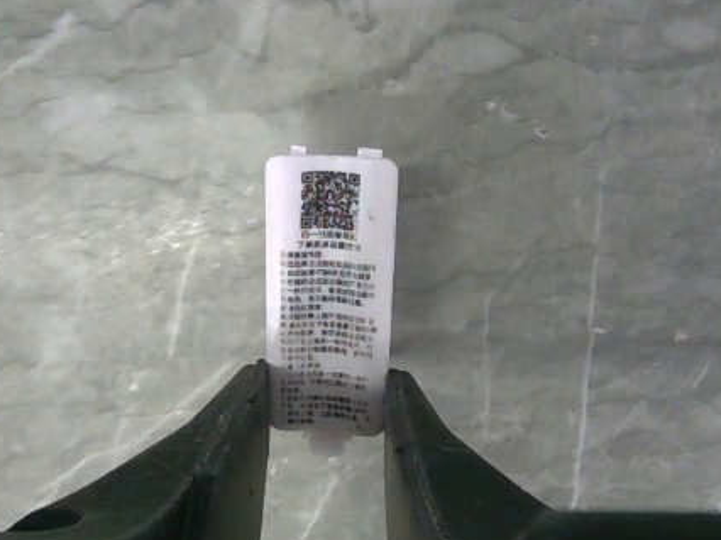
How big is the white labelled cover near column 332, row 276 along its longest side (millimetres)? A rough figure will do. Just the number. 54
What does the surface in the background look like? It is a grey-green, marble-like surface with pale streaks and darker veins.
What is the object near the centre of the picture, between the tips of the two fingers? It is a white plastic cover with two small tabs at the top, printed with a QR code and lines of text.
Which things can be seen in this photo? A white plastic cover with a QR code and printed text, two dark gripper fingers, and a marble-like surface are in view.
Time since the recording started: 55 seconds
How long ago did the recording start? The recording started 55 seconds ago.
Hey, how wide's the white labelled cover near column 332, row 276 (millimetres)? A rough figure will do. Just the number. 24
